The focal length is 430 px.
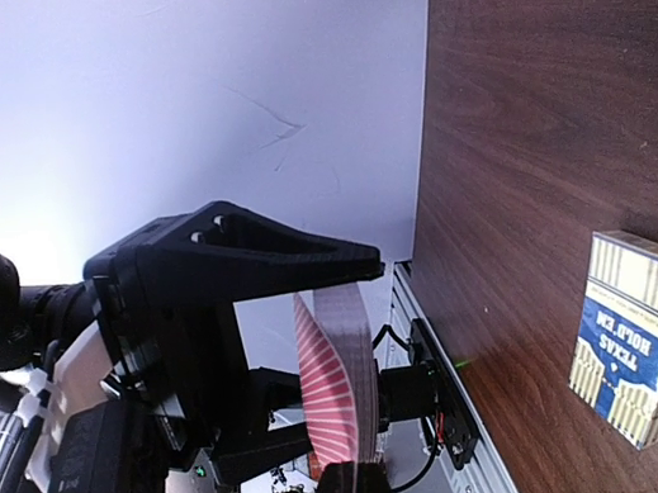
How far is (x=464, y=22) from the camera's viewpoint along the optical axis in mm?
342

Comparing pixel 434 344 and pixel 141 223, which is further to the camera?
pixel 141 223

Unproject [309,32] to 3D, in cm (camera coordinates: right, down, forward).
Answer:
(-2.4, -25.3, 46.7)

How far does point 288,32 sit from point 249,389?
1.377 ft

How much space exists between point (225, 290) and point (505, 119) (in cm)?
25.9

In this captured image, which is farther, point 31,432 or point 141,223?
point 141,223

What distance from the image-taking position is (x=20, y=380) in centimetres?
17.0

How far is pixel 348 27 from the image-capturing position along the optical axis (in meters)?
0.465

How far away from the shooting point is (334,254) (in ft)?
0.488

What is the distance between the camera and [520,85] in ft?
0.888

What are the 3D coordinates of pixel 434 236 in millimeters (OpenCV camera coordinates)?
(119, -12, 476)

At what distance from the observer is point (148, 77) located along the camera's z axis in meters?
0.474

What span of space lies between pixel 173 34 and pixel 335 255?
1.456 feet

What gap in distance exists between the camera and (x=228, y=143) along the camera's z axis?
525 mm

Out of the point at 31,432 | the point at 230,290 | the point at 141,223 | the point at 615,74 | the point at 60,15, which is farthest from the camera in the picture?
the point at 141,223

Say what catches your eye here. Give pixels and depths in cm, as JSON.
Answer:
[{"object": "blue-and-yellow card box", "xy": [640, 339], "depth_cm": 15.4}]

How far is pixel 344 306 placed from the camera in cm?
13.5

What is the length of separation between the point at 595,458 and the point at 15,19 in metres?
0.732
